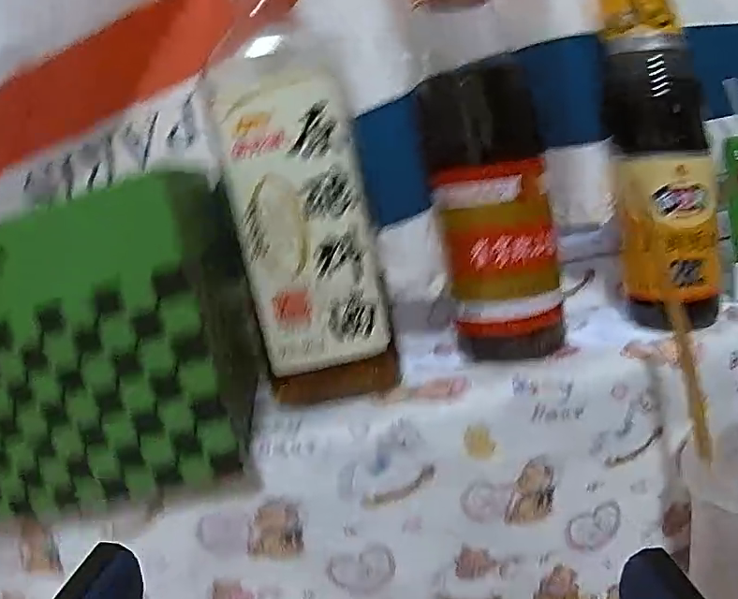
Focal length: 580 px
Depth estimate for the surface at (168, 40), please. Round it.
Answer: The camera is 32 centimeters from the surface at (168, 40).
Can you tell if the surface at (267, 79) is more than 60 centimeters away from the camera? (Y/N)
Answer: N
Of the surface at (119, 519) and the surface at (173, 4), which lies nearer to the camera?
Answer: The surface at (119, 519) is nearer.
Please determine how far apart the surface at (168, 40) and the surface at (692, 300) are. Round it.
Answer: 35 centimeters
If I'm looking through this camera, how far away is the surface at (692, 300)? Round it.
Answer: 28 centimeters from the camera.
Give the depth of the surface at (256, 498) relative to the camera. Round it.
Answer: The depth is 26 centimeters.
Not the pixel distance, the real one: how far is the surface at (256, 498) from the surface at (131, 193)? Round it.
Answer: 15 centimeters
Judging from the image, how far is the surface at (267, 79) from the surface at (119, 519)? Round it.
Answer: roughly 22 centimeters
